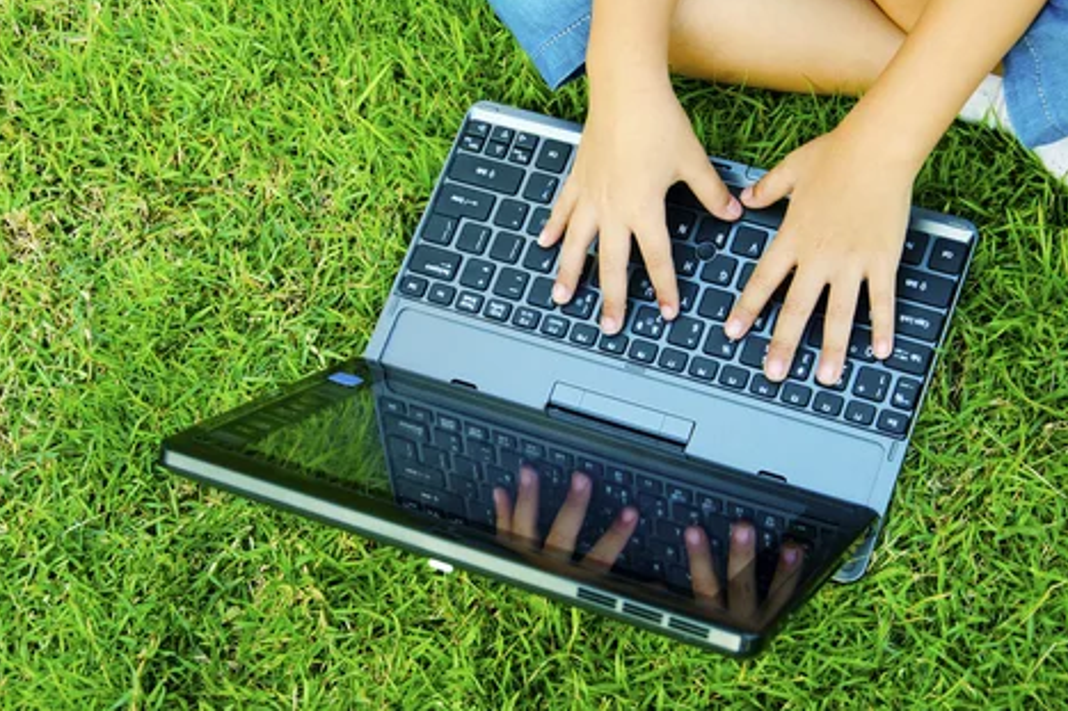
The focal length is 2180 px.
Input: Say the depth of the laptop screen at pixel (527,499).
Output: 1.010 meters.
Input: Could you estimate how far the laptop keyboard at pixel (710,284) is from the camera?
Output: 1.126 meters.
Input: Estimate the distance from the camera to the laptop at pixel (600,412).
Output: 1.118 meters.
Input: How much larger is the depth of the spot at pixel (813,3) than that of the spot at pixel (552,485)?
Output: 0.160 meters.
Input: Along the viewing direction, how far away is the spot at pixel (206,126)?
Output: 1.308 meters.
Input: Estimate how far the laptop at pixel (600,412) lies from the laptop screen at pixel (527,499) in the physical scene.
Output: 0.119 meters.
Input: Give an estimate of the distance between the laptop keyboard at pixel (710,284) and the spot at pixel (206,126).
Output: 0.354 meters.
